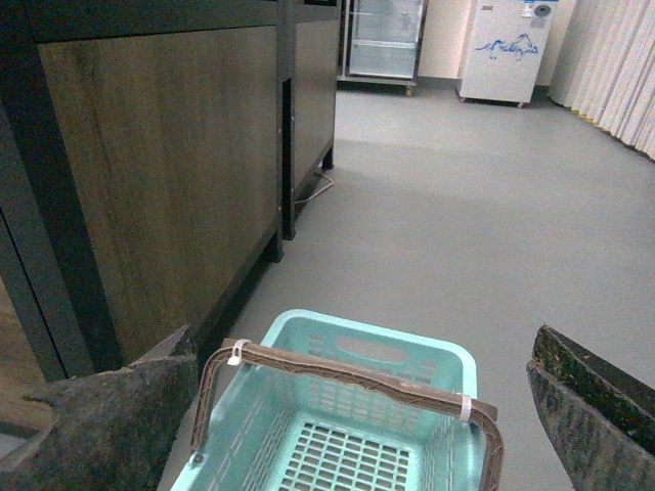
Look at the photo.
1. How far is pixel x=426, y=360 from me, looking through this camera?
About 0.567 m
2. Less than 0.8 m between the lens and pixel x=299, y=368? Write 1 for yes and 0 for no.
1
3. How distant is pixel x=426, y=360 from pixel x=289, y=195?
About 0.608 m
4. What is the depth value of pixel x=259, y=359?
About 0.387 m
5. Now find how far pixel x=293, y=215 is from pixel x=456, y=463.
About 0.778 m
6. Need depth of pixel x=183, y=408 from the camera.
About 0.067 m
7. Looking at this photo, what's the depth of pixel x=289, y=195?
About 1.045 m
